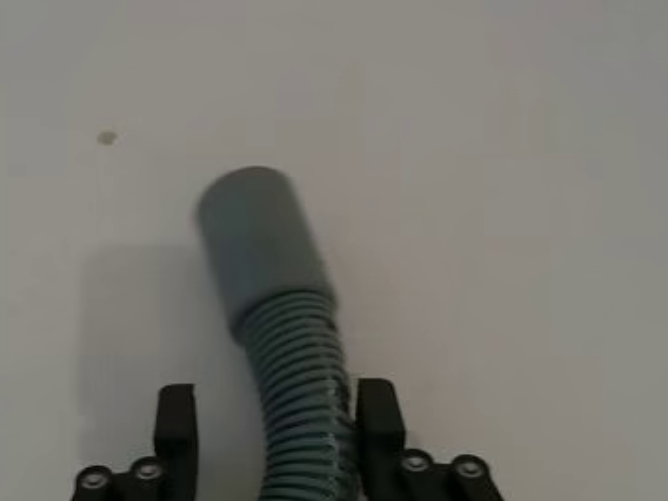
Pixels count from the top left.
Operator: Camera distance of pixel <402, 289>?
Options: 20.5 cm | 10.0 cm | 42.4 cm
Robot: 20.5 cm
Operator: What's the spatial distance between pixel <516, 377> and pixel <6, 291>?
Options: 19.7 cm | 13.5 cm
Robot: 13.5 cm
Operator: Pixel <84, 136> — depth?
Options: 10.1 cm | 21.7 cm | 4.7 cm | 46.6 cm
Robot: 21.7 cm
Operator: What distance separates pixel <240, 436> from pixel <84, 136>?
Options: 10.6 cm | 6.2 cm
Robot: 10.6 cm
